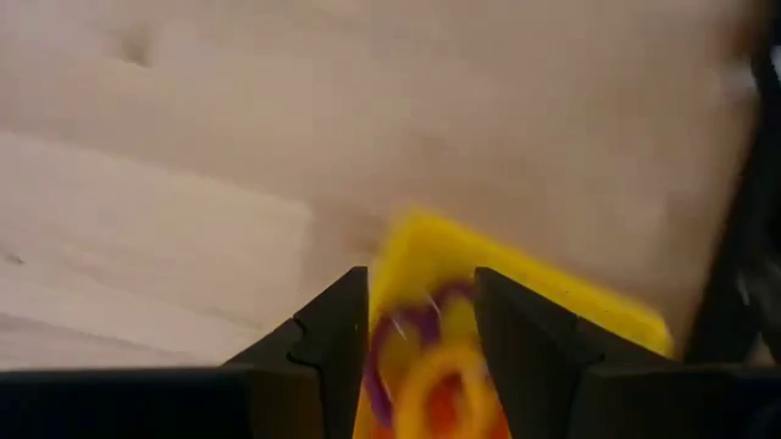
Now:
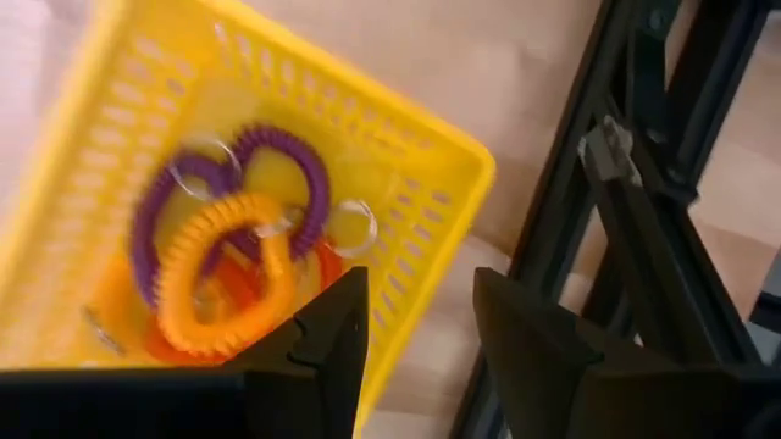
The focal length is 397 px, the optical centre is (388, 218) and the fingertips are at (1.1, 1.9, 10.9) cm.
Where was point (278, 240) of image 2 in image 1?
[474, 378]
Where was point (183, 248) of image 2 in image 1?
[410, 384]
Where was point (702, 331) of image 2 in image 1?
out of view
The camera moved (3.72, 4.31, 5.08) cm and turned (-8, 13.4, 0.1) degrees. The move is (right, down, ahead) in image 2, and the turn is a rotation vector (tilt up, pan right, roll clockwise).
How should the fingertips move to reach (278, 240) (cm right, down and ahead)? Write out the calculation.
Same point in image 1: (474, 378)
Lens distortion: small
Corrected for the turn = (474, 378) rotated by (8, -13.4, -0.1) degrees = (378, 314)
Parallax in x = 378 - 278 = 100 px
Pixels from centre = 378 - 388 = -10 px
Depth = (focal length · move right - pixels from centre · move ahead) / parallax = (397 · 3.72 - (-10) · 5.08) / 100 = (1476.84 - (-50.8)) / 100 = 1527.64 / 100 = 15.3 cm
Right of the camera = (x - centre x) · depth / focal length = (278 - 388) · 15.3 / 397 = -4.2 cm
Down from the camera = (y - centre y) · depth / focal length = (240 - 218) · 15.3 / 397 = 0.8 cm
From the fingertips = (right, down, depth) - fingertips = (-4.2, 0.8, 15.3) - (1.1, 1.9, 10.9) = (-5.3, -1.1, 4.4) cm
If I closed now, would that point be between the fingertips? no
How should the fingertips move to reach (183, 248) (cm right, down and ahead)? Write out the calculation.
Same point in image 1: (410, 384)
Lens distortion: small
Corrected for the turn = (410, 384) rotated by (8, -13.4, -0.1) degrees = (318, 324)
Parallax in x = 318 - 183 = 135 px
Pixels from centre = 318 - 388 = -70 px
Depth = (focal length · move right - pixels from centre · move ahead) / parallax = (397 · 3.72 - (-70) · 5.08) / 135 = (1476.84 - (-355.6)) / 135 = 1832.44 / 135 = 13.6 cm
Right of the camera = (x - centre x) · depth / focal length = (183 - 388) · 13.6 / 397 = -7.0 cm
Down from the camera = (y - centre y) · depth / focal length = (248 - 218) · 13.6 / 397 = 1.0 cm
From the fingertips = (right, down, depth) - fingertips = (-7.0, 1.0, 13.6) - (1.1, 1.9, 10.9) = (-8.1, -0.9, 2.7) cm
If I closed now, would that point be between the fingertips? no
